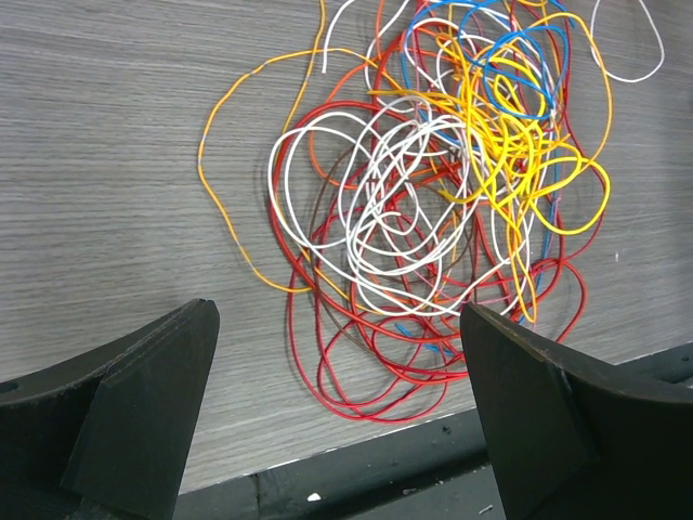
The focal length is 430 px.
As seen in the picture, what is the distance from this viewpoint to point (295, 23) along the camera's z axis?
0.25 m

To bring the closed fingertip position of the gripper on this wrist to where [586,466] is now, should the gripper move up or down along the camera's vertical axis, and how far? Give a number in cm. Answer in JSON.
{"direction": "down", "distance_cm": 1.8}

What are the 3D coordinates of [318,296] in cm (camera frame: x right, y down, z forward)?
(-1.7, 2.0, 24.6)

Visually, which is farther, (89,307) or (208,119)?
(208,119)

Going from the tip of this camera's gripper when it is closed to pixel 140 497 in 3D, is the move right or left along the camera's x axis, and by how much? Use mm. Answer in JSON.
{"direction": "left", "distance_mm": 43}

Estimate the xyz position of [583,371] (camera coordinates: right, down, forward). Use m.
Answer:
(0.048, 0.022, 0.085)

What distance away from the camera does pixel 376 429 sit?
266 millimetres

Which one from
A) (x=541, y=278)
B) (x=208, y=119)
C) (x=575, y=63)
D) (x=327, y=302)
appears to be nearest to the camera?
(x=208, y=119)

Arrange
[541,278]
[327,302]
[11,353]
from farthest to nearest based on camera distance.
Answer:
[541,278]
[327,302]
[11,353]

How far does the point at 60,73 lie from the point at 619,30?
1.521 ft

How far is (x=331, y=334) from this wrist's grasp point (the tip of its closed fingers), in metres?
0.11

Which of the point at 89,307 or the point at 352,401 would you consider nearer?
the point at 89,307

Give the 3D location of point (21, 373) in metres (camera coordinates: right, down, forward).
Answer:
(-0.146, 0.050, 0.188)

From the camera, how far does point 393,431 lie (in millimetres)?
271

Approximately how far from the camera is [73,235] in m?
0.20

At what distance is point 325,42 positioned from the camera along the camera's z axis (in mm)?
256

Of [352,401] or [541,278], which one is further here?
[541,278]

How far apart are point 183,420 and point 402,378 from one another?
0.17 meters

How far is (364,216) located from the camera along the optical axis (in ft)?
0.74

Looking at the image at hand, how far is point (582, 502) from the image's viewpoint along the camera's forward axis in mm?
78

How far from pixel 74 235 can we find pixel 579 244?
36.5cm

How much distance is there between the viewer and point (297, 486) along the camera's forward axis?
259mm

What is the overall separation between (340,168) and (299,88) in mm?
53

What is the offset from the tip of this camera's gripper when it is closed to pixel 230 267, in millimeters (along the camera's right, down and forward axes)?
(-60, -16, 82)

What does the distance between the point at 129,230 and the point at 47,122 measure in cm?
6.0

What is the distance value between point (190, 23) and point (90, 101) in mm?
69

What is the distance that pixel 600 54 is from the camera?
1.268 feet
